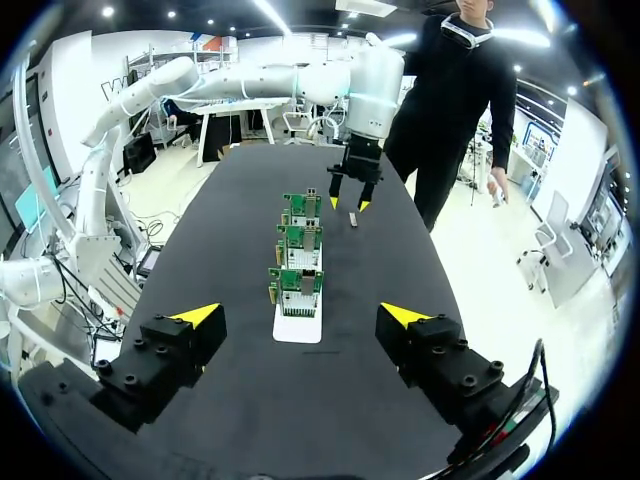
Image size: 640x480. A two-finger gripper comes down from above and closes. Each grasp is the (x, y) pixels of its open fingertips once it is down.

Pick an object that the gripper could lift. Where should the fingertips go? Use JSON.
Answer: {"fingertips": [[267, 277], [327, 288]]}

